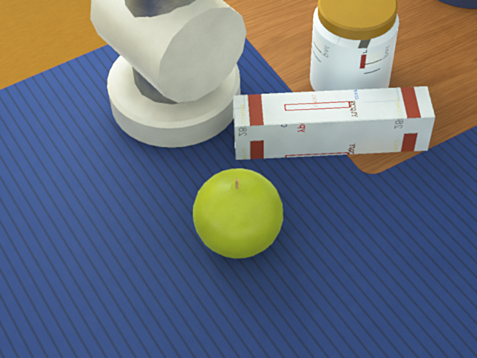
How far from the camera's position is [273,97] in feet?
2.618

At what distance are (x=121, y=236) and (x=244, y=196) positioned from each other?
0.130 metres

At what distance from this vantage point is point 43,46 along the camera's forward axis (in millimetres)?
1347

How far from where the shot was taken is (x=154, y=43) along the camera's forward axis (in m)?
0.731

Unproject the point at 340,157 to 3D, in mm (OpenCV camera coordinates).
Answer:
(96, -20, 814)

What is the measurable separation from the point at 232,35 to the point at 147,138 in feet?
0.425

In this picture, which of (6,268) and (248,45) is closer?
(6,268)

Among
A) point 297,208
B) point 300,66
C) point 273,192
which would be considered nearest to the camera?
point 273,192

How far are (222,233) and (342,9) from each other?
243 millimetres

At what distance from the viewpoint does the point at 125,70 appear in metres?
0.844

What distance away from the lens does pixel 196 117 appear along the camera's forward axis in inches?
31.59

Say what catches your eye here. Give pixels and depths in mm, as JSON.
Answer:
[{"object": "box", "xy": [332, 122], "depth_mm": 779}]

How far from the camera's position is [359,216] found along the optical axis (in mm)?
771

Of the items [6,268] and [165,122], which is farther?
[165,122]

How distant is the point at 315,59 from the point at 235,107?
0.328 ft

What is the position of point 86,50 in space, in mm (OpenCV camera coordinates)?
(-248, -209, 1401)

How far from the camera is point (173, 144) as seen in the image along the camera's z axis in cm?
81.8

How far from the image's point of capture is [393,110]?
2.575 feet
